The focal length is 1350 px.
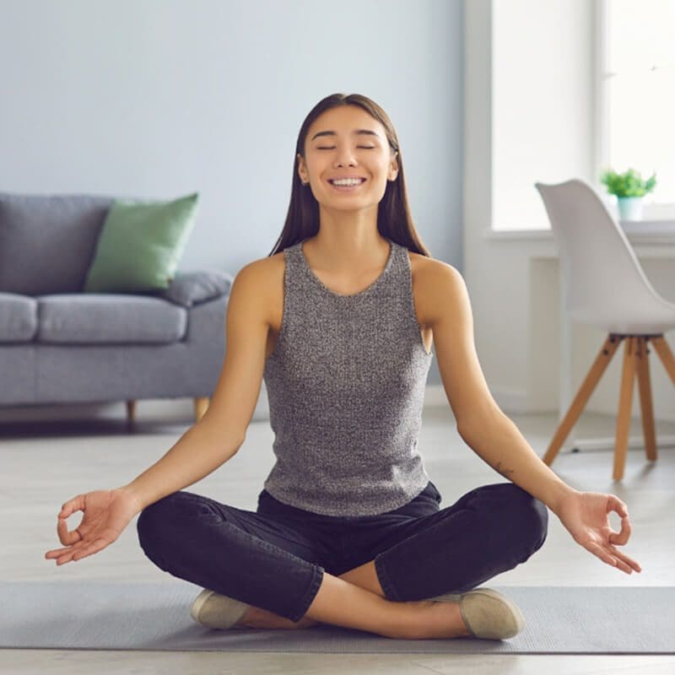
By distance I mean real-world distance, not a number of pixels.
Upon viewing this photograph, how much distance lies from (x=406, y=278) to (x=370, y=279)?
0.05m

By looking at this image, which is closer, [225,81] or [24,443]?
[24,443]

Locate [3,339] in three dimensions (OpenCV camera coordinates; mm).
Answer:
(-1109, 7, 4480)

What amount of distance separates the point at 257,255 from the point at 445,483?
2268 mm

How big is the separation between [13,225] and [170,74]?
0.91m

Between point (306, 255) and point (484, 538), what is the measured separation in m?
0.52

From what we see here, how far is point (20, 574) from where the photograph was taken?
2.33m

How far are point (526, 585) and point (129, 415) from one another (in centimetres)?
316

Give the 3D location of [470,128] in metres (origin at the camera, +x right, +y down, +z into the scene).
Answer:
(0.57, -0.89, 5.73)

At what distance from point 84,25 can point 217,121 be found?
631 mm

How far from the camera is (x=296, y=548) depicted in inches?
75.0

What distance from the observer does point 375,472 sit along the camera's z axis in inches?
76.9

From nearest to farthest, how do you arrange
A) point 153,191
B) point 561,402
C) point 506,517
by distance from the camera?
point 506,517 → point 561,402 → point 153,191

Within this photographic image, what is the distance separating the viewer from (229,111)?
5410 millimetres

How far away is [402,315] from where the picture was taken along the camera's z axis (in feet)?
6.48

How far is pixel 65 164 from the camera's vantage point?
16.9ft

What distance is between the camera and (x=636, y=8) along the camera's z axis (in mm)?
5352

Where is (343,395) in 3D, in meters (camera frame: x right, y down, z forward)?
(0.01, 0.08, 1.94)

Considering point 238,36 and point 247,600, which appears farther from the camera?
point 238,36

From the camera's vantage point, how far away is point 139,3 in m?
5.25

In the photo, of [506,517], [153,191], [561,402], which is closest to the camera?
[506,517]

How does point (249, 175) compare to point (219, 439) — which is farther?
point (249, 175)

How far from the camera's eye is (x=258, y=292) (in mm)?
1970
